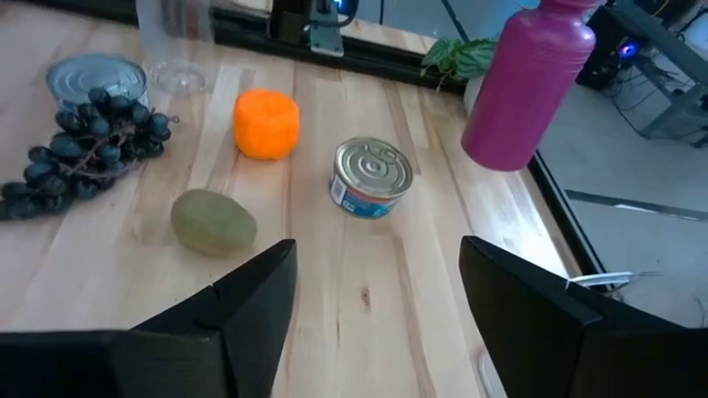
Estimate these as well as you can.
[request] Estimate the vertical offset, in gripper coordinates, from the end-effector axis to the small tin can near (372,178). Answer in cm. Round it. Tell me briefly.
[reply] Shift 6 centimetres down.
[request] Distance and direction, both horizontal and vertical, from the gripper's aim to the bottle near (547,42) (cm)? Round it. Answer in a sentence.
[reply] Aiming the tool tip at the bottle near (547,42) without moving forward requires 14 centimetres right and 7 centimetres up.
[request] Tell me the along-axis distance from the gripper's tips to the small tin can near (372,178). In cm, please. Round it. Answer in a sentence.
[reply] Only counting the approach direction, the small tin can near (372,178) is forward of the fingertip plane by 26 centimetres.
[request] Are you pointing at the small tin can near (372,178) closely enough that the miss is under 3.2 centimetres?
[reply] No
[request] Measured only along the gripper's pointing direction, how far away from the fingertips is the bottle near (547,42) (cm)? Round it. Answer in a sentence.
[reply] The gripper's remaining advance to be level with the bottle near (547,42) is 20 centimetres.
